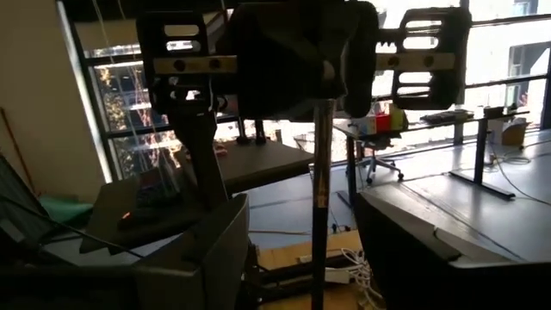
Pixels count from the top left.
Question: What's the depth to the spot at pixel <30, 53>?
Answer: Depth: 2718 millimeters.

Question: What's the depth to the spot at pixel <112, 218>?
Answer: Depth: 864 millimeters.

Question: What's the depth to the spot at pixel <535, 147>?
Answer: Depth: 3574 millimeters.

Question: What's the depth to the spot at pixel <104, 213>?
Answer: Depth: 911 millimeters.

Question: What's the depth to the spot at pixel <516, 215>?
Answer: Depth: 2248 millimeters.

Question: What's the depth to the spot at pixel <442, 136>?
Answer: Depth: 3954 millimeters.

